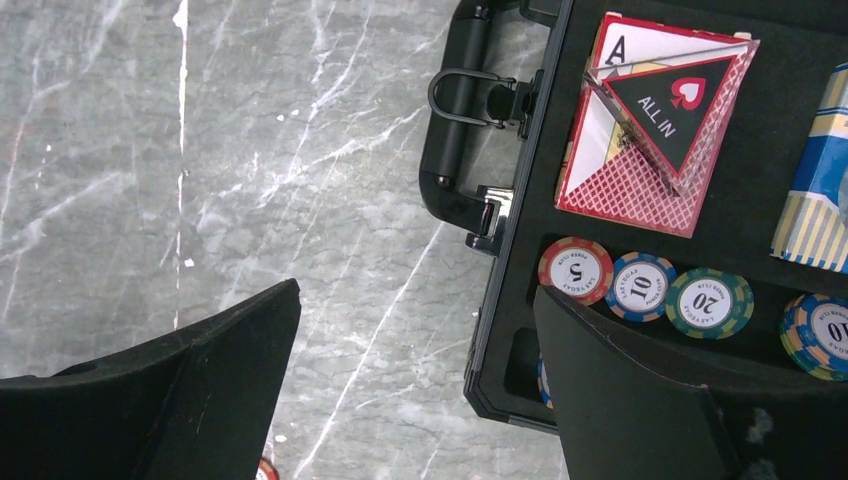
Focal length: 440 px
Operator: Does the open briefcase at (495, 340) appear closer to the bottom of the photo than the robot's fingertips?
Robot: Yes.
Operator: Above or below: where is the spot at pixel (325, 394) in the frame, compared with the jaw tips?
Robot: The spot at pixel (325, 394) appears below the jaw tips in the frame.
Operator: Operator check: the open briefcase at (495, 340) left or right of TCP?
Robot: From what I can see, right.
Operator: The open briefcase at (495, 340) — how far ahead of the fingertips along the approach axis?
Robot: Close to 1.0 inches.
